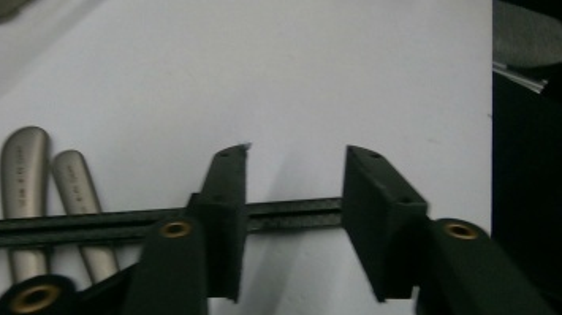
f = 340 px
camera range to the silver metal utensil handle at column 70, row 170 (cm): 14
